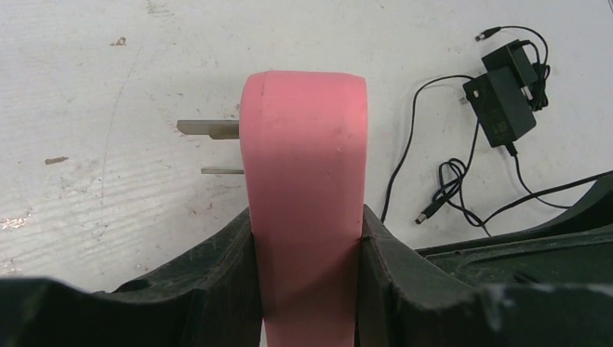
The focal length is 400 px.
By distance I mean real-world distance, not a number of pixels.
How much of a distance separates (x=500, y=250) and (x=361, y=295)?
61 mm

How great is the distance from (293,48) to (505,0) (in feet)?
0.96

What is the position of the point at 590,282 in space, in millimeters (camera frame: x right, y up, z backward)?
(98, -37, -133)

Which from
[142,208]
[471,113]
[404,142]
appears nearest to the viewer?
[142,208]

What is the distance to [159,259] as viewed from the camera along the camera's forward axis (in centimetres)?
27.4

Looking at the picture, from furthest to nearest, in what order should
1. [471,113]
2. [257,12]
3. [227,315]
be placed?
[471,113] → [257,12] → [227,315]

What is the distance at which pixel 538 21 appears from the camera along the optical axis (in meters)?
0.48

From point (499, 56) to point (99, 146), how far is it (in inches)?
14.93

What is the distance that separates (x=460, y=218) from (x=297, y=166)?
0.32 meters

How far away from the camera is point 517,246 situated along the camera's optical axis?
0.463 feet

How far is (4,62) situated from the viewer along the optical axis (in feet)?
0.85

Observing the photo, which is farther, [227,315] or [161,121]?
[161,121]

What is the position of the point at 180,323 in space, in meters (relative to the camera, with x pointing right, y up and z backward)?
(-0.019, -0.023, -0.062)

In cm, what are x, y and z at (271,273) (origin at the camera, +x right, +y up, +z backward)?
(-1.0, -2.8, -11.4)

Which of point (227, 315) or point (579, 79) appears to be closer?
point (227, 315)

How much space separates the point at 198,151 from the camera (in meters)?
0.30

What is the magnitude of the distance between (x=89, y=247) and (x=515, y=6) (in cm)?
50.5

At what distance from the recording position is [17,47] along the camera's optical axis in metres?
0.26

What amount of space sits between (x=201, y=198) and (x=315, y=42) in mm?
167

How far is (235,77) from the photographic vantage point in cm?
31.6

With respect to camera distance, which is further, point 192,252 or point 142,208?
point 142,208

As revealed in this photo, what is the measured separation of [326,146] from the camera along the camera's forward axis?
0.09m

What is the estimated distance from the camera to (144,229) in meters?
0.27
